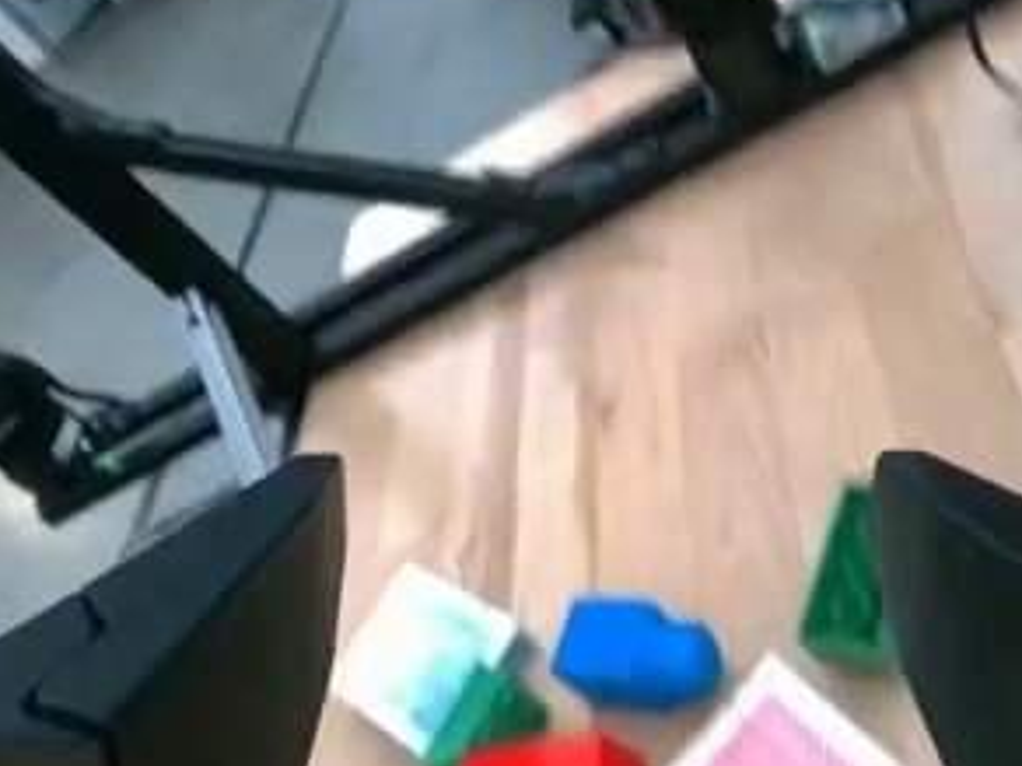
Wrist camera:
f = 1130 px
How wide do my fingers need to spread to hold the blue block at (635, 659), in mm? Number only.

40

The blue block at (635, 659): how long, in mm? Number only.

63

